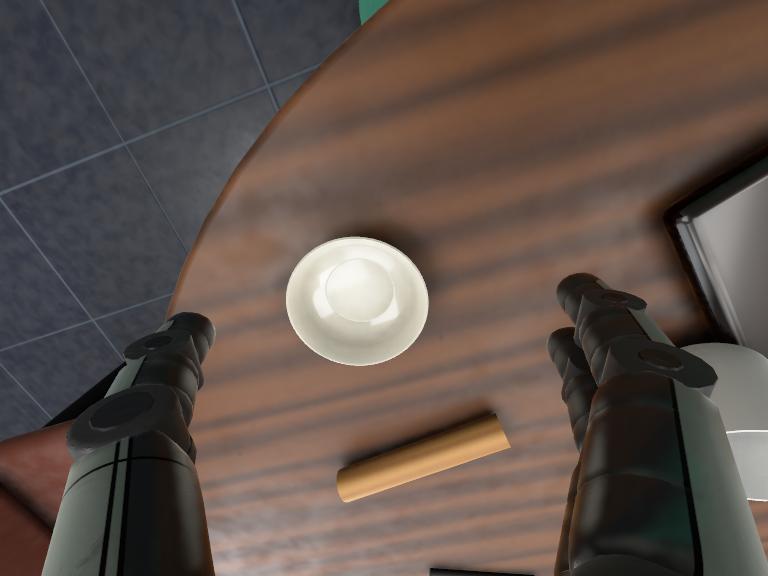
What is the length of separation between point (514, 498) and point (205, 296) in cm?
45.2

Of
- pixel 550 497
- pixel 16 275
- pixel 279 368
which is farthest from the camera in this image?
pixel 16 275

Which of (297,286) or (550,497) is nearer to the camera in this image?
(297,286)

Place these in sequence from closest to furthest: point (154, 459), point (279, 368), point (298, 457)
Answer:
point (154, 459) < point (279, 368) < point (298, 457)

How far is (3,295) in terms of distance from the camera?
3.597ft

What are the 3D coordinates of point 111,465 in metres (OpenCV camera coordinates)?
(-0.050, 0.033, 0.059)

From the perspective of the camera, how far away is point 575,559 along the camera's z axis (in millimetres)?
42

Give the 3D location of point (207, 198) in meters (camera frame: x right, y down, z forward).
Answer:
(-0.535, -0.271, 0.974)

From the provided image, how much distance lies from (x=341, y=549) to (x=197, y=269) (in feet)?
1.454

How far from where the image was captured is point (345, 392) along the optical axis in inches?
14.03

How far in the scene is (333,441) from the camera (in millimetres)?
384

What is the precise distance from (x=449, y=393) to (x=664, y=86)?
0.325 metres

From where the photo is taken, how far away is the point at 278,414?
36.8cm

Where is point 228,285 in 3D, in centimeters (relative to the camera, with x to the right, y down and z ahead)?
(-14.9, -0.2, 30.7)

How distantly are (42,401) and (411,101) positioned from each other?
1812 mm

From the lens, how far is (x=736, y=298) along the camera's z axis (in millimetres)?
282

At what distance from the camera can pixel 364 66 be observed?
0.787 feet

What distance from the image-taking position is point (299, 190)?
0.274 m

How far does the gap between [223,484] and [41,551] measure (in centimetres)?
86.9

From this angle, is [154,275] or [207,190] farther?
[154,275]

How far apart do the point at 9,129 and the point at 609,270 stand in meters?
1.462

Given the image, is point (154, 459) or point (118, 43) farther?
point (118, 43)

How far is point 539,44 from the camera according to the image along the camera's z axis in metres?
0.235
